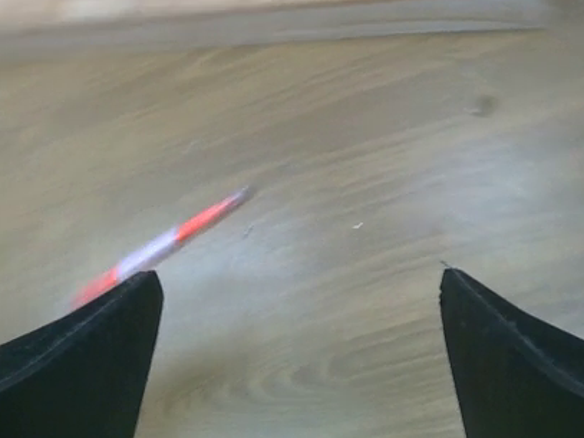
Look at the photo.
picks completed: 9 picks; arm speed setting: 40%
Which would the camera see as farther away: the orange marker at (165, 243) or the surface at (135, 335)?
the orange marker at (165, 243)
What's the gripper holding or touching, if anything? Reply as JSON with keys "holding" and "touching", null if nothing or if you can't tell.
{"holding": null, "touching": null}
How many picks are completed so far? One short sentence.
9 picks are completed so far.
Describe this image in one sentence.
A blurry wrist-camera view of a wood-grain surface with a thin red and white pen-like object lying at an angle on the left and two dark gripper fingers at the bottom corners.
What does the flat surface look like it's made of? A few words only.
Wood or wood-look laminate
